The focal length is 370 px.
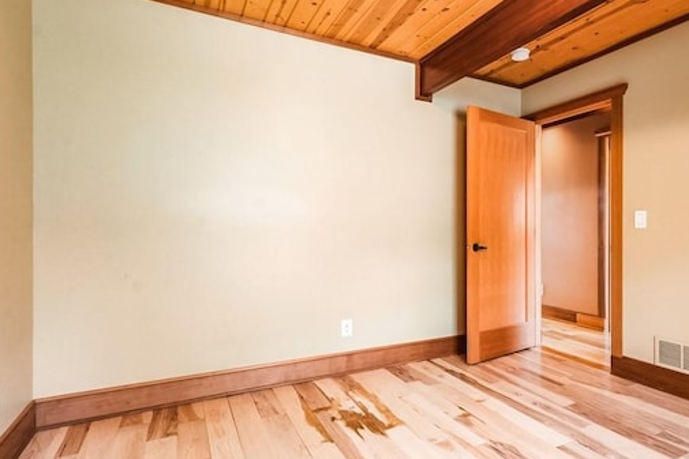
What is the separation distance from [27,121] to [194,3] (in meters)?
1.10

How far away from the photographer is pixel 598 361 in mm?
2787

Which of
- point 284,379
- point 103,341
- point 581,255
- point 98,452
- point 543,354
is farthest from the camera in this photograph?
point 581,255

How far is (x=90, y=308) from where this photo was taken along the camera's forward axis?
209 cm

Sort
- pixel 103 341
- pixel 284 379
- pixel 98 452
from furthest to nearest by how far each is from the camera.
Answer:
pixel 284 379 > pixel 103 341 > pixel 98 452

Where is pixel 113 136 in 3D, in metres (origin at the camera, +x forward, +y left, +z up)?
(2.14, 1.26, 0.51)

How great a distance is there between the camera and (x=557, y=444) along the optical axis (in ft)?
5.57

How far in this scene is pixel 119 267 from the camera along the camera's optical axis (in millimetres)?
2143

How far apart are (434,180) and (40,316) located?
2664 mm

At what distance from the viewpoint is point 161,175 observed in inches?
87.8

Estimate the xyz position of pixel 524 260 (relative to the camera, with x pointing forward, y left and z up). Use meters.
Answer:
(3.13, -1.58, -0.28)

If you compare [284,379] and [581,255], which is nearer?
[284,379]

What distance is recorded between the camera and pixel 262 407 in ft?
7.17

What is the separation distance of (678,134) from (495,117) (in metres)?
1.20

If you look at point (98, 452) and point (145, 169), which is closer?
point (98, 452)

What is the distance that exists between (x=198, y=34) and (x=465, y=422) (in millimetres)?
2720

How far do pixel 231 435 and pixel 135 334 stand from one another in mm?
799

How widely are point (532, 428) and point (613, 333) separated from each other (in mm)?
1229

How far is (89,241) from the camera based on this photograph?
209 cm

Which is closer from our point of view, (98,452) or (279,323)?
(98,452)

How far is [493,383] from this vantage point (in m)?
2.45

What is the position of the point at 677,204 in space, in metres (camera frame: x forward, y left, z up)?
(2.23, -2.14, 0.16)

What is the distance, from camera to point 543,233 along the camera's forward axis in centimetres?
441
